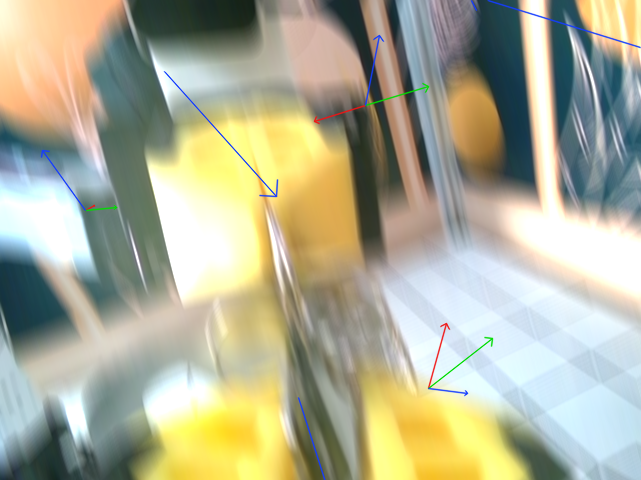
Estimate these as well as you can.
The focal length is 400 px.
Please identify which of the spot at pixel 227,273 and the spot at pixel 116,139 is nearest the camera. the spot at pixel 227,273
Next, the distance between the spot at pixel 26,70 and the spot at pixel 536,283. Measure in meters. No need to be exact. 0.86 meters
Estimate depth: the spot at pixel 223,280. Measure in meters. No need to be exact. 0.09 meters
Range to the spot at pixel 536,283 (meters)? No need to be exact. 0.62 meters
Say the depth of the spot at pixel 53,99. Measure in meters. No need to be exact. 0.63 meters
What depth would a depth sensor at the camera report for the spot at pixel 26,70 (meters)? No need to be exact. 0.61 meters
